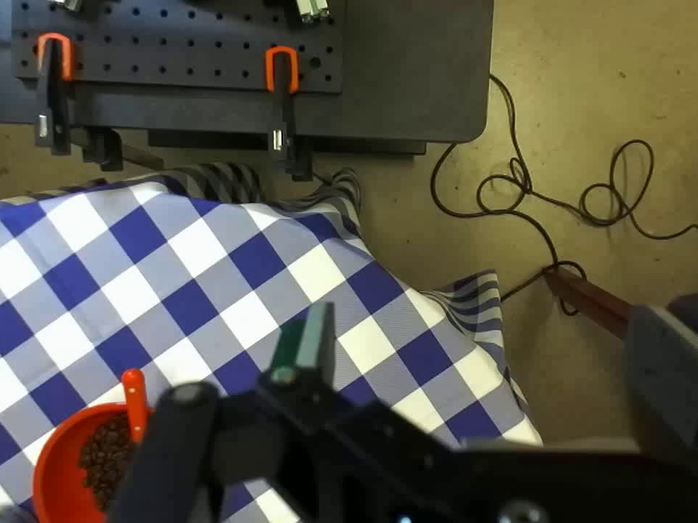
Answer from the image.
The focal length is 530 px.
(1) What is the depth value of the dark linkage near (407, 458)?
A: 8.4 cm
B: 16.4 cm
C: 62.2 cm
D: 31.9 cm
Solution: A
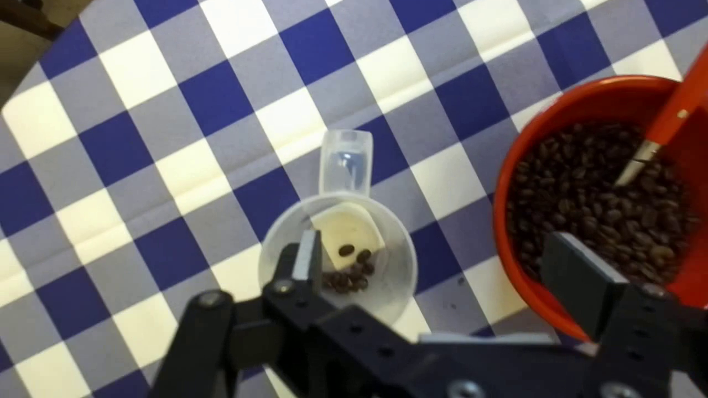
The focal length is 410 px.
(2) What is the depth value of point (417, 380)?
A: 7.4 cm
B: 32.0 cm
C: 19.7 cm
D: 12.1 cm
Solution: A
